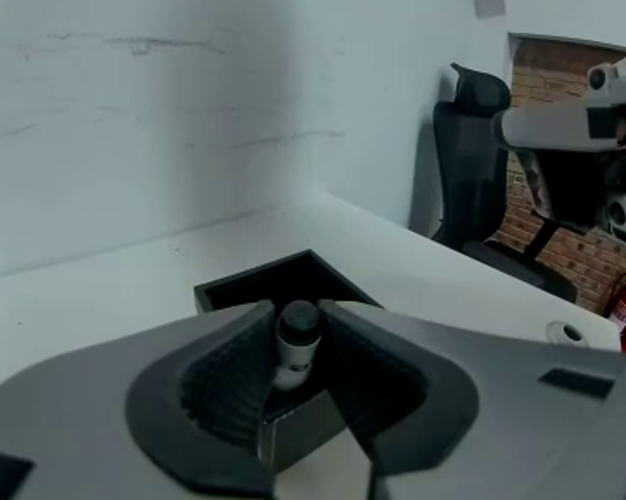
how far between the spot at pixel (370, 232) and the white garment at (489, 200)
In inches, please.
No white garment visible.
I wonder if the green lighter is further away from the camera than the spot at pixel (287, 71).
No green lighter in view.
Compare the spot at pixel (431, 192) with the spot at pixel (419, 14): which one is closer to the camera?
spot at pixel (419, 14)
How far would I have to move to get from the spot at pixel (405, 244) to the spot at pixel (305, 153) in a straight line in inches?
10.0
Give me the depth of the black office chair. In inches, please.
33.7
